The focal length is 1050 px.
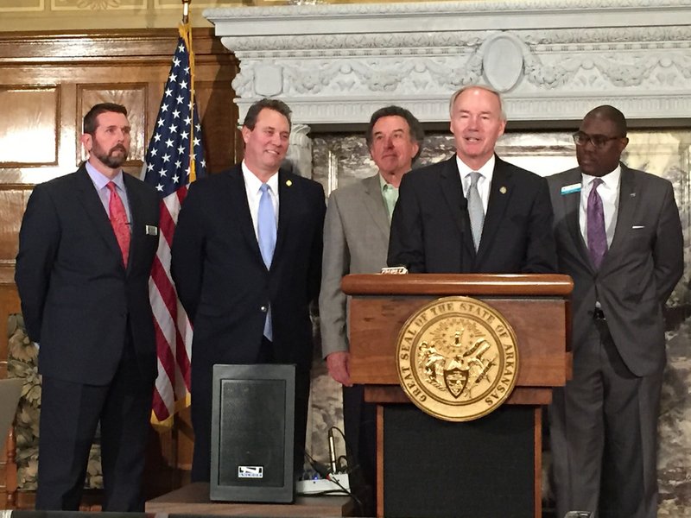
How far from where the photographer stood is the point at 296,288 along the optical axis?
12.9 ft

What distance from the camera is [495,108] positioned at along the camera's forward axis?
307 centimetres

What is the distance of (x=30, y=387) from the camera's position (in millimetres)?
4930

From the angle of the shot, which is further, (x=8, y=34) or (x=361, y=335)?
(x=8, y=34)

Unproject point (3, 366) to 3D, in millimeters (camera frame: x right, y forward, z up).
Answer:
(-1728, 5285, -543)

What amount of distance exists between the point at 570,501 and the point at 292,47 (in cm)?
238

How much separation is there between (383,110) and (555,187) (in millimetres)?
742

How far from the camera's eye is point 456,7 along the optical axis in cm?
476

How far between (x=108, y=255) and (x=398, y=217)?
1.42 metres

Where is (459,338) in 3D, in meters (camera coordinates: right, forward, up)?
(0.27, 2.51, -0.19)

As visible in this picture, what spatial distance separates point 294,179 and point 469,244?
1.30 metres

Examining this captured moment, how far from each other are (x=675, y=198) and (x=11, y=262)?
3.32 m

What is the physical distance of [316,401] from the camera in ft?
17.1

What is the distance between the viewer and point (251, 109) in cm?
402

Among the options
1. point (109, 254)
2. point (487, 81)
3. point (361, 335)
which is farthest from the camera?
point (487, 81)

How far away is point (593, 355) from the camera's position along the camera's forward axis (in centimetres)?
398

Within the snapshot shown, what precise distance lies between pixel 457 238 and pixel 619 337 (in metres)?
1.27

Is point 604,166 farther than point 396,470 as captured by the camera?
Yes

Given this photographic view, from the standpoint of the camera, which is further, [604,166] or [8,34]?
[8,34]

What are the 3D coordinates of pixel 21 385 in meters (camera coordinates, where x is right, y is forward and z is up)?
(-0.73, 2.36, -0.28)

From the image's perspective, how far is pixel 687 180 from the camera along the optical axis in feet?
16.4

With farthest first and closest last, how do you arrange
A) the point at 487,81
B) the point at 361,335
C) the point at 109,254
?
the point at 487,81, the point at 109,254, the point at 361,335

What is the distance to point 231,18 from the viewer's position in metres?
4.87
